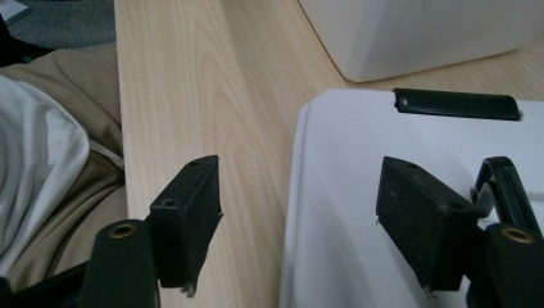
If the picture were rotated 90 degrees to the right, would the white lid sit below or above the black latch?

Above.

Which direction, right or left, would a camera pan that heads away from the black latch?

Left.

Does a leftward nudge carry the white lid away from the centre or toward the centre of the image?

Toward the centre.

